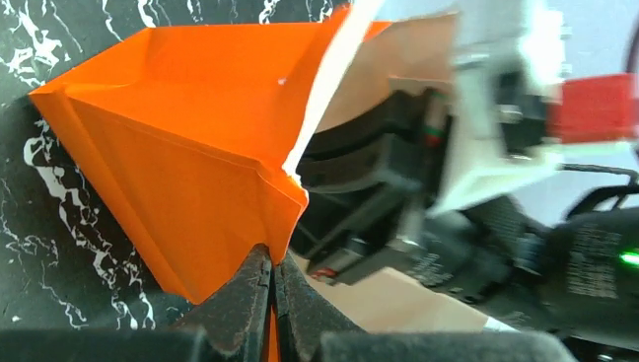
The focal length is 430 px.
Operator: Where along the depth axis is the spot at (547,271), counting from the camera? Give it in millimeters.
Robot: 187 mm
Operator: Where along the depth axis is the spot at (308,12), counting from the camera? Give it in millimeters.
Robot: 555 mm
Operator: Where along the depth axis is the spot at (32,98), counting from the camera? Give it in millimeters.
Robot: 271 mm
